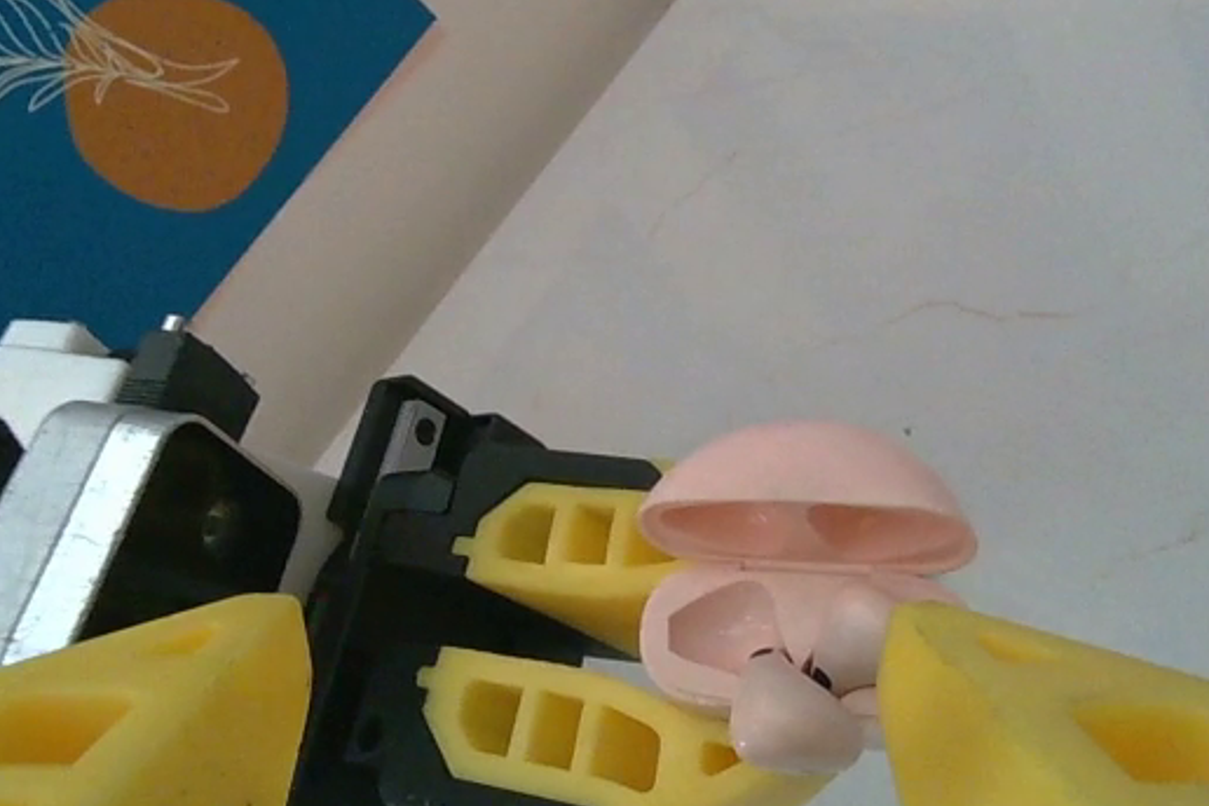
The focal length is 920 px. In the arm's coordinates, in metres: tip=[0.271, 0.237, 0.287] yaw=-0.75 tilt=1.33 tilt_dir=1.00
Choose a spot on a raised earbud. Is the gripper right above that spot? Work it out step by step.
Raised earbud: pixel (797, 711)
Where the gripper would land: (776, 756)
Offset right in the image: about 0.004 m
Offset up in the image: about 0.005 m
Image right, in the arm's axes = (cos(yaw), sin(yaw)) = (cos(-0.75), sin(-0.75)) = (0.732, -0.682)
Image up, in the arm's axes = (-sin(yaw), cos(yaw)) = (0.682, 0.732)
Move = offset right * image right + offset up * image up = 0.004 * (0.732, -0.682) + 0.005 * (0.682, 0.732) = (0.006, 0.001) m
New position = tip + move = (0.271, 0.237) + (0.006, 0.001) = (0.277, 0.238) m
Length of the move = sqrt(0.006^2 + 0.001^2) = 0.006 m
Lined up (within 0.02 m)? 0.006 < 0.02, so yes
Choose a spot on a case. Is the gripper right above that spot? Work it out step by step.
Case: pixel (797, 593)
Where the gripper would land: (776, 756)
Offset right in the image: about 0.005 m
Offset up in the image: about 0.022 m
Image right, in the arm's axes = (cos(yaw), sin(yaw)) = (cos(-0.75), sin(-0.75)) = (0.732, -0.682)
Image up, in the arm's axes = (-sin(yaw), cos(yaw)) = (0.682, 0.732)
Move = offset right * image right + offset up * image up = 0.005 * (0.732, -0.682) + 0.022 * (0.682, 0.732) = (0.019, 0.013) m
New position = tip + move = (0.271, 0.237) + (0.019, 0.013) = (0.290, 0.250) m
Length of the move = sqrt(0.019^2 + 0.013^2) = 0.023 m
Lined up (within 0.02 m)? 0.023 >= 0.02, so no
